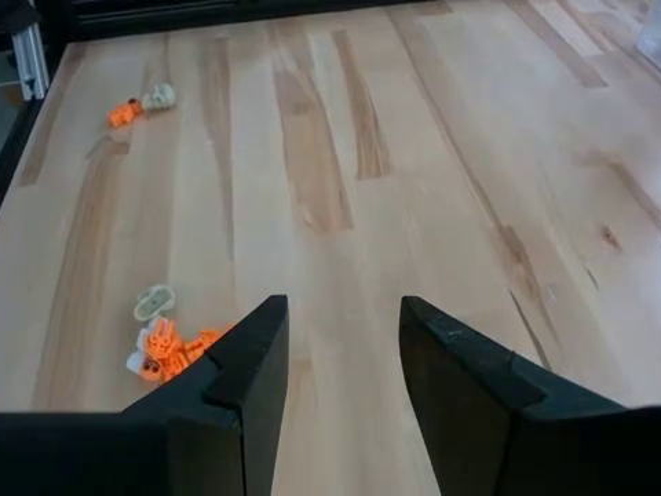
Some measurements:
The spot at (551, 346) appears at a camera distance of 10.5 inches.
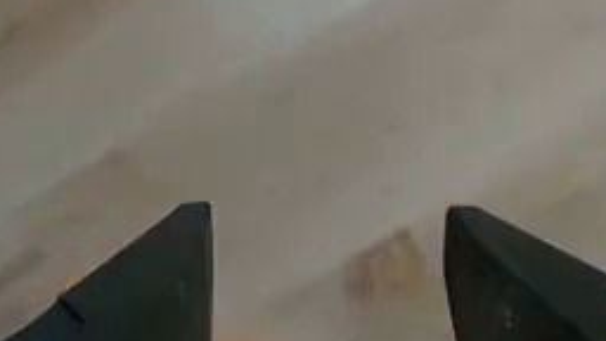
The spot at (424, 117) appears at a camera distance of 6.0 inches.
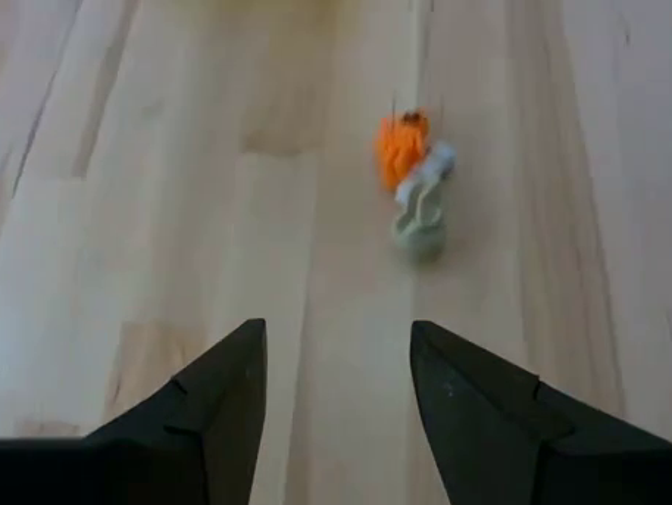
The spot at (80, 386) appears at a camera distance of 8.2 inches.
